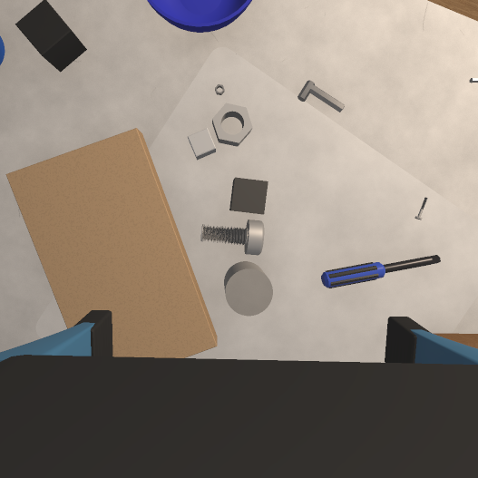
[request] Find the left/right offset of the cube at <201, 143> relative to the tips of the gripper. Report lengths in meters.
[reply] Roughly 0.035 meters to the left.
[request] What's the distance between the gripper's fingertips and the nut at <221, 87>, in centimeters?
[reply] The fingertips are 29.7 centimeters from the nut at <221, 87>.
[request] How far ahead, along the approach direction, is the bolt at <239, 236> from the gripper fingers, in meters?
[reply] About 0.210 meters, forward only.
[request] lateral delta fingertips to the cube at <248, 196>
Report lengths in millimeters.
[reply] I'd say 14 millimeters to the right.
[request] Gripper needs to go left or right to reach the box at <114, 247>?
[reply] The answer is left.
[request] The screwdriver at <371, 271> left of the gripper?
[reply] no
